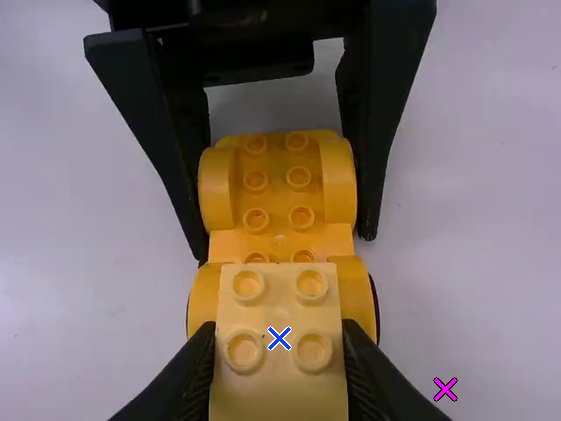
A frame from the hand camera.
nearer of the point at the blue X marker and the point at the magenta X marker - The point at the blue X marker
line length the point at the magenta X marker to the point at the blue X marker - 0.07 meters
